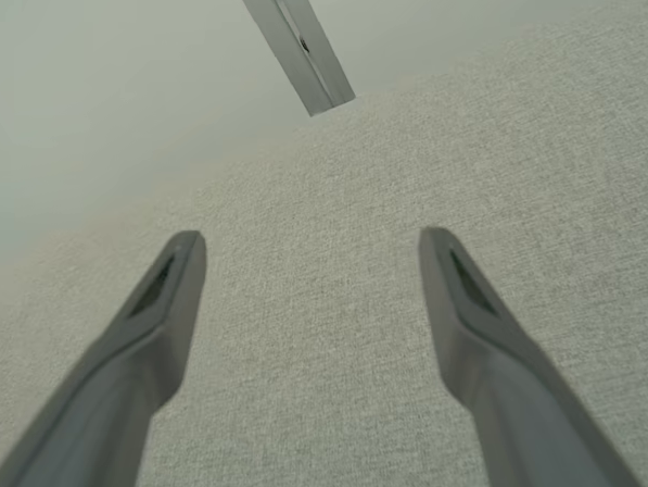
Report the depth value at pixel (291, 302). 29.6 cm, roughly.
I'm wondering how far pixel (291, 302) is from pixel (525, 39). Around 27.6 cm, point to point.
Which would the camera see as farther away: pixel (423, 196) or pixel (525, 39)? Pixel (525, 39), it's more distant.
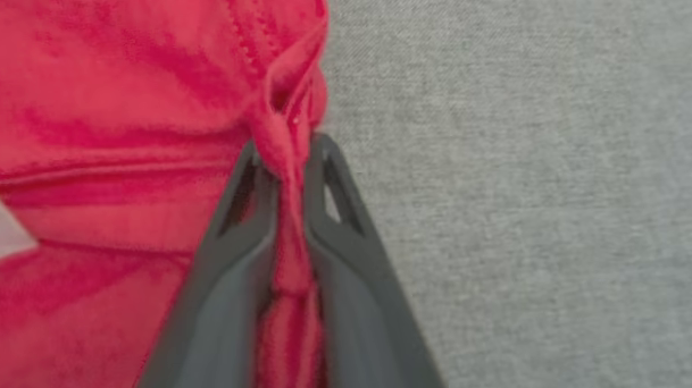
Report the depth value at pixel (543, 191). 15.1 cm, roughly.
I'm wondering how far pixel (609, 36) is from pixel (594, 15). Around 0.8 cm, point to point.
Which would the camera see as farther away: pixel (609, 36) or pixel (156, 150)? Pixel (609, 36), it's more distant.
